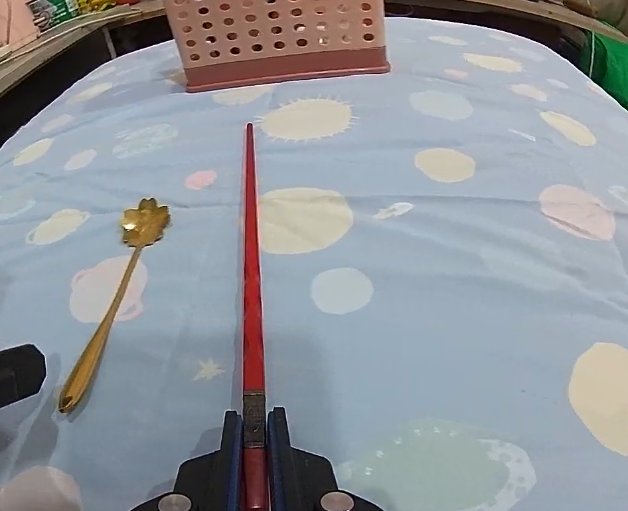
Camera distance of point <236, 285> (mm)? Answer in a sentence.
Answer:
From the viewpoint of this photo, point <236, 285> is 168 millimeters away.
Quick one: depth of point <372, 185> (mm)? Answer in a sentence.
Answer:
Point <372, 185> appears at a camera distance of 211 millimeters.
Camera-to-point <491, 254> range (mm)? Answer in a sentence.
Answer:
The range from the camera to point <491, 254> is 171 millimeters.
